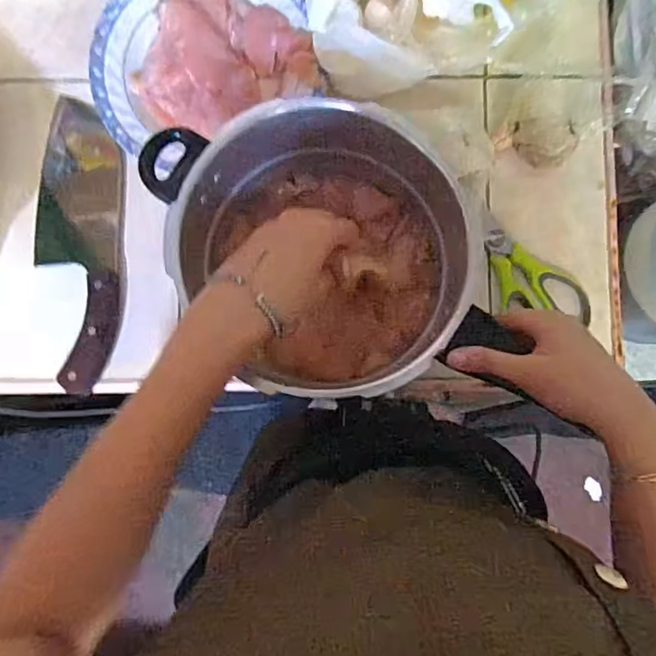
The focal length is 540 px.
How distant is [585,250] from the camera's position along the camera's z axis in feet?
1.709

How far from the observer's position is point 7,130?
0.538 meters

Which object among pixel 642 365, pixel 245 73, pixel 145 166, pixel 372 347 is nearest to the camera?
pixel 145 166

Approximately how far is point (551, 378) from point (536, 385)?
0.034ft

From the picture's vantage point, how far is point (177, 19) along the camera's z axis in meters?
0.501

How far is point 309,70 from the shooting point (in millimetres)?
504

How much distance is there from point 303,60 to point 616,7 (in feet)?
1.020

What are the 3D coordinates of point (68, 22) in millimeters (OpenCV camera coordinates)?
(-257, -303, 536)

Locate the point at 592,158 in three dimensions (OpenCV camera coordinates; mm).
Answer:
(257, -166, 526)

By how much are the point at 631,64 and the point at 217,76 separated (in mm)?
399

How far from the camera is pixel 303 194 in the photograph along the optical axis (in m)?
0.489

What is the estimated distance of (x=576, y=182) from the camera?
0.527 m

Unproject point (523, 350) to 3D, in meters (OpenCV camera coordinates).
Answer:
(0.140, 0.015, 0.386)

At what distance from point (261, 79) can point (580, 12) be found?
1.035 ft

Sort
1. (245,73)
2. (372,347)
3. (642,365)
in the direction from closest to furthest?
1. (372,347)
2. (245,73)
3. (642,365)

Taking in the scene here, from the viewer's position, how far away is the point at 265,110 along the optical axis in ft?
1.294

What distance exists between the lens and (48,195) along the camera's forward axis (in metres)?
0.531

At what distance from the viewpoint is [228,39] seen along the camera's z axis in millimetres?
515

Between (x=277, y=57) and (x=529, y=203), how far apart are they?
279 mm

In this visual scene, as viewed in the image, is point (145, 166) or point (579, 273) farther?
point (579, 273)

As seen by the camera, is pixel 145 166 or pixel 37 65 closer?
pixel 145 166

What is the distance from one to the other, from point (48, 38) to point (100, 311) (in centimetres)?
27.9

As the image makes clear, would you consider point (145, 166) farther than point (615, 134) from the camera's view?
No
